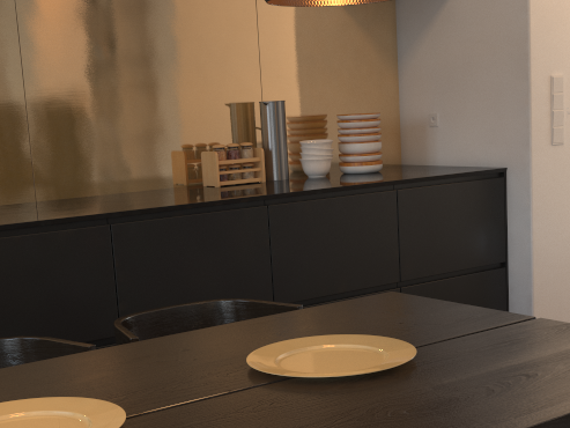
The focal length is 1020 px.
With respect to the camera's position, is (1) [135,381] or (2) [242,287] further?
(2) [242,287]

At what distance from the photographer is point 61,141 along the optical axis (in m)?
4.08

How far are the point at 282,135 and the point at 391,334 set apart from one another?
2.22 metres

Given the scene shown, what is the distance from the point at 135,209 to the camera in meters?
3.48

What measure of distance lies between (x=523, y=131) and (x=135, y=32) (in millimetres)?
1674

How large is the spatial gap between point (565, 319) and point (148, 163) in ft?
6.52

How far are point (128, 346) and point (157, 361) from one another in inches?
7.2

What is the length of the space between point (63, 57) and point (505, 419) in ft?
9.35

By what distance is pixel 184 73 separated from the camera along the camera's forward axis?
4368mm

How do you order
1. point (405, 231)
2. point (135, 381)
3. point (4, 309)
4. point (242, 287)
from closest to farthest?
point (135, 381), point (4, 309), point (242, 287), point (405, 231)

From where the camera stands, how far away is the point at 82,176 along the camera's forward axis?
13.6 ft

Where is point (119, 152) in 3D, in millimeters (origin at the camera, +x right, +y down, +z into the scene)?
(-667, -246, 4217)

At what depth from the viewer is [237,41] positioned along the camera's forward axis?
14.8 feet

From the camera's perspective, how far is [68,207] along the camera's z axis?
12.1ft

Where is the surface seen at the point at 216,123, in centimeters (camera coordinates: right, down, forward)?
(-29, -39, 447)

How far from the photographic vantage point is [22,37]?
3.97 m

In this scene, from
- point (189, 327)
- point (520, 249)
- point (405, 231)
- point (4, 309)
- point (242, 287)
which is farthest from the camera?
point (520, 249)

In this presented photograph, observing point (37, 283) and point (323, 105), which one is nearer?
point (37, 283)

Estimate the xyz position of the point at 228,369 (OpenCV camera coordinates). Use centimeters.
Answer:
(-12, 32, 211)

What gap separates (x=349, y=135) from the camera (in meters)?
4.58

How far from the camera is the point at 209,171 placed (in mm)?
4301

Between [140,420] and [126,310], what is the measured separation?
1717 mm

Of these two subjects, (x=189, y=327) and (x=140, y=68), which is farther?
(x=140, y=68)
